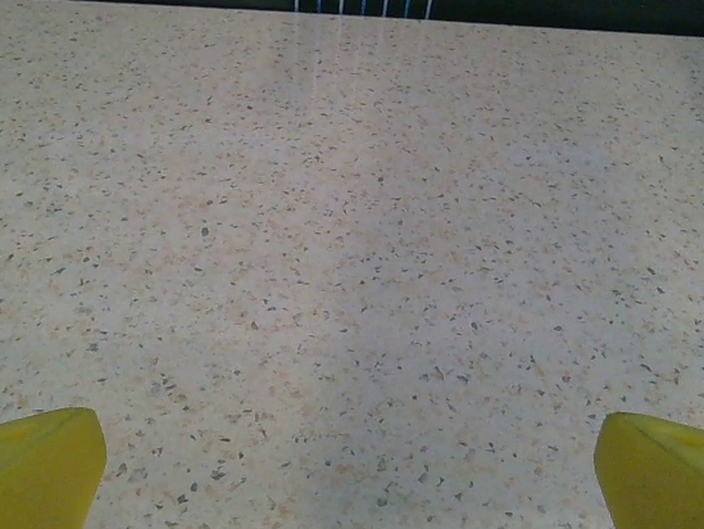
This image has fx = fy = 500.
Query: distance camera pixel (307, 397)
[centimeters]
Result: 18.2
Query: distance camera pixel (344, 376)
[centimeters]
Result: 18.9
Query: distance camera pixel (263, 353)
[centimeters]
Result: 19.2
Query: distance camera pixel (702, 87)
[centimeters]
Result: 37.3
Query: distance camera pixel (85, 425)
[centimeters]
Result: 8.8
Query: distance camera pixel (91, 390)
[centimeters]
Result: 17.6
